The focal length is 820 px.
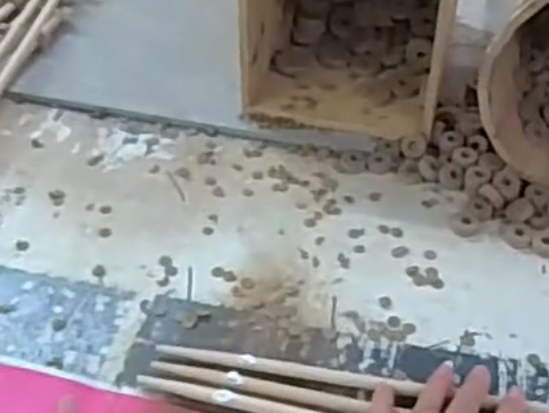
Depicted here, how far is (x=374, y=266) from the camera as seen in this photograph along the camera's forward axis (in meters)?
0.71

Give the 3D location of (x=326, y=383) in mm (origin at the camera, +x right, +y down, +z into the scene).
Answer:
(39, 130, 614)

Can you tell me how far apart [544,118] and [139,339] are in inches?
17.18

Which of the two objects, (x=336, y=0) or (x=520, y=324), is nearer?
(x=520, y=324)

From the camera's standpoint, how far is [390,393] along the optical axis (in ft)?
1.93

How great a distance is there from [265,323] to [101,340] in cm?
12.7

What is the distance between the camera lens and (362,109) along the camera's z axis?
0.85 meters

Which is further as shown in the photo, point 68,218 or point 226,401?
point 68,218

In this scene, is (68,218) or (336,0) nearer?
(68,218)

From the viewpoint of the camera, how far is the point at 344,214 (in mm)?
757

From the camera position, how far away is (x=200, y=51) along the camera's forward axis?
0.93 meters

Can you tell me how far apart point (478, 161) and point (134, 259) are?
0.33m

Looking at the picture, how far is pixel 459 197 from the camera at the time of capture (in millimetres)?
761

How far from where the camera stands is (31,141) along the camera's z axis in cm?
82.8

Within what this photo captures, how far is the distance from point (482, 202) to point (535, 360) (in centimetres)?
17.2

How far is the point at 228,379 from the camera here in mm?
618

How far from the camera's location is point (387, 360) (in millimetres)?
636

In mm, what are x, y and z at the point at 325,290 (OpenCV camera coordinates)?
(43, 69, 689)

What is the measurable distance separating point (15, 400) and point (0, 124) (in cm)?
32.9

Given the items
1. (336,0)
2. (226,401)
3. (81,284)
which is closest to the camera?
(226,401)

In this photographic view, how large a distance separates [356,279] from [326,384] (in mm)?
112

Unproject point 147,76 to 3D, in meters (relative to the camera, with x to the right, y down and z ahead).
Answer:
(-0.136, -0.141, 0.900)

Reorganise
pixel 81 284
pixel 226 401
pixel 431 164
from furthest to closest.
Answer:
pixel 431 164
pixel 81 284
pixel 226 401
